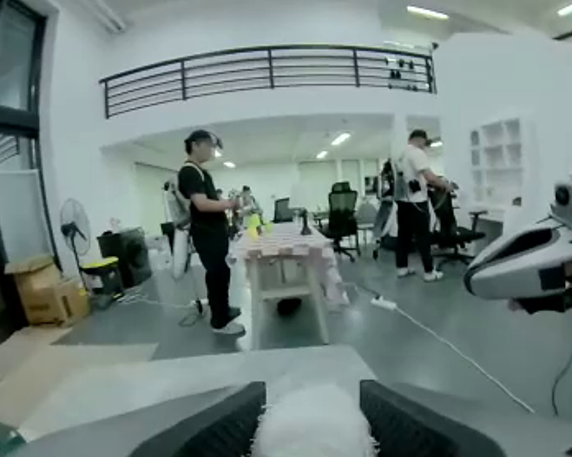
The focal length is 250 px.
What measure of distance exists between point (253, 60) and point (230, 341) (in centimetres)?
424.2

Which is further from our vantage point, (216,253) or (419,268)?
(419,268)

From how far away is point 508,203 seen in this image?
255.2 centimetres

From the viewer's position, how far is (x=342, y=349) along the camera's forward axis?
0.432 meters

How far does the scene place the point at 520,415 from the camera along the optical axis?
0.665 m

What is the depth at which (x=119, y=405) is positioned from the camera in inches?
12.18

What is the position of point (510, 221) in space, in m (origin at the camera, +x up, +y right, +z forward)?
(0.173, 2.631, 2.296)

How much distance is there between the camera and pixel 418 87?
4084mm

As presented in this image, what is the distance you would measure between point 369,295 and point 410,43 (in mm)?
4945

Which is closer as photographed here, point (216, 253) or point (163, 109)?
point (216, 253)

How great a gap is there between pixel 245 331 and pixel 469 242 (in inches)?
112.64

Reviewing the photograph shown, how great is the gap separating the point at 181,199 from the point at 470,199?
3906mm

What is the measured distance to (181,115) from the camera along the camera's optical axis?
12.480ft

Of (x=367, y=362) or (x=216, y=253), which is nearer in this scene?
(x=367, y=362)

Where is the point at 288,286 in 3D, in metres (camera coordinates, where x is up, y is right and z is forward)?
(-0.384, 0.014, 1.600)

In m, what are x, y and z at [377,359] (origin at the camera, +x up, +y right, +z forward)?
(-0.798, 0.558, 1.326)

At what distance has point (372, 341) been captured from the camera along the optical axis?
1.516 m

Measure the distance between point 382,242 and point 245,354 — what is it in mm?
3902

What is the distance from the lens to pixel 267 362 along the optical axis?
0.414m

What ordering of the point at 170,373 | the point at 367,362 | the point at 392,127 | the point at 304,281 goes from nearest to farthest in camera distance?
1. the point at 170,373
2. the point at 367,362
3. the point at 304,281
4. the point at 392,127

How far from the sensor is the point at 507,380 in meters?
0.890

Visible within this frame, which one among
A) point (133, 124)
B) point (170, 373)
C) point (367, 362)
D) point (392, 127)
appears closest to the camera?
point (170, 373)

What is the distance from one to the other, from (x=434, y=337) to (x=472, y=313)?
21.34 inches
